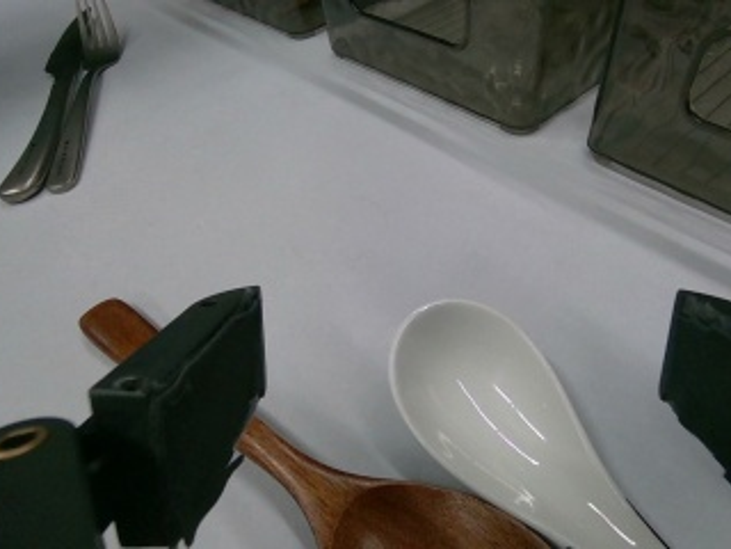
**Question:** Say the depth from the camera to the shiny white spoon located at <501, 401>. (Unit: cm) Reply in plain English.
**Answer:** I'd say 13.2cm.

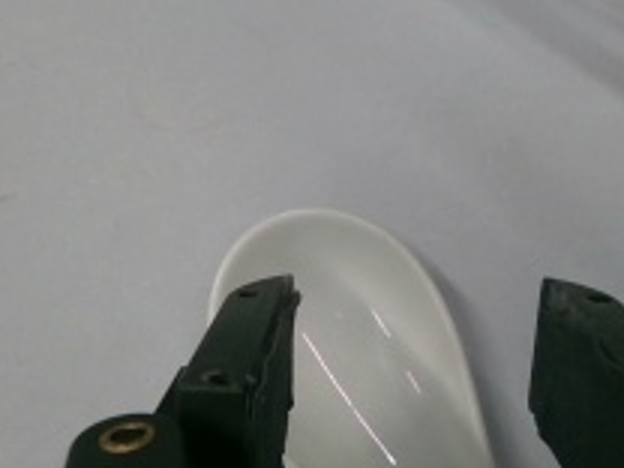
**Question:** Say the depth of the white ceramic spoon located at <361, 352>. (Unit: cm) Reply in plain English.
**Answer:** I'd say 10.9cm.

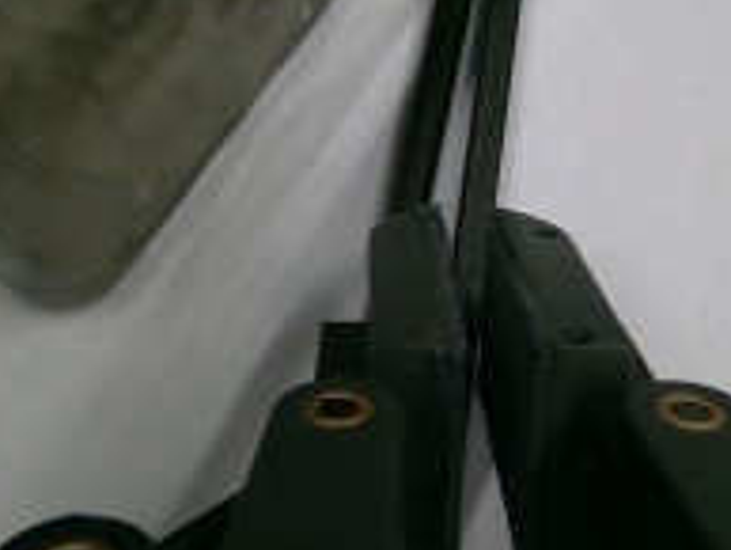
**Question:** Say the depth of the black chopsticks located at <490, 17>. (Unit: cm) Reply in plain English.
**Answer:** I'd say 13.4cm.

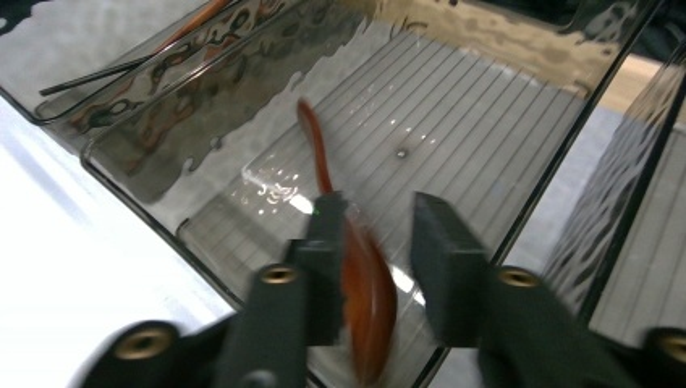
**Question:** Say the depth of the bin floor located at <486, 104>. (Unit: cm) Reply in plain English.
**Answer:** I'd say 24.1cm.

